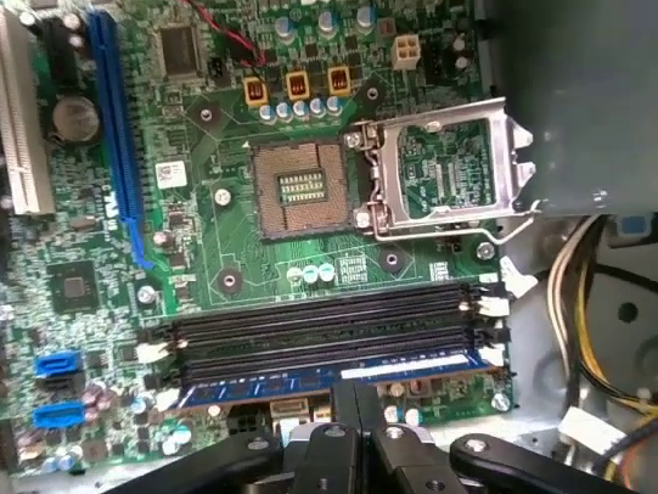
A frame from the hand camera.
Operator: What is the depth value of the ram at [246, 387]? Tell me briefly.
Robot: It's roughly 0.206 m from the lens.
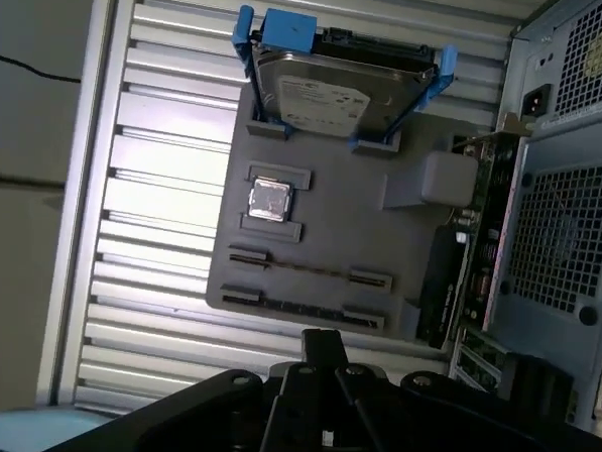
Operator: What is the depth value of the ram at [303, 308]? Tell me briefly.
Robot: It's roughly 0.360 m from the lens.
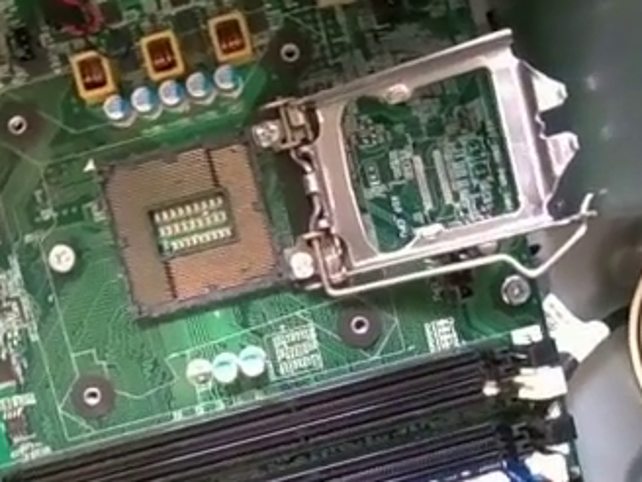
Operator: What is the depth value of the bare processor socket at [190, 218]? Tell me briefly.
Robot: It's roughly 0.208 m from the lens.
